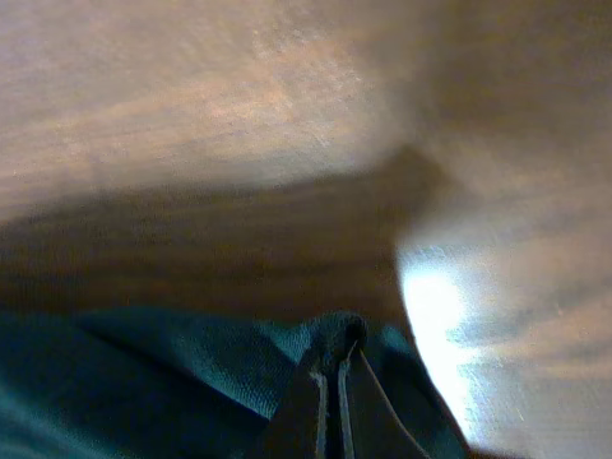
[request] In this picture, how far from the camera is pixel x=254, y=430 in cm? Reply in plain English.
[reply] Around 19.0cm.
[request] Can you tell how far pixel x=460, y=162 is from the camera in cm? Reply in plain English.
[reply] That's 13.7cm.
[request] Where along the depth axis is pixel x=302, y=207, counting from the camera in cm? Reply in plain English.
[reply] Depth: 16.0cm.
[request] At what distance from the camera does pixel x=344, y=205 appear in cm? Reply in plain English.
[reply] About 15.5cm.
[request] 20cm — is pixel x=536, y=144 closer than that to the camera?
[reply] yep
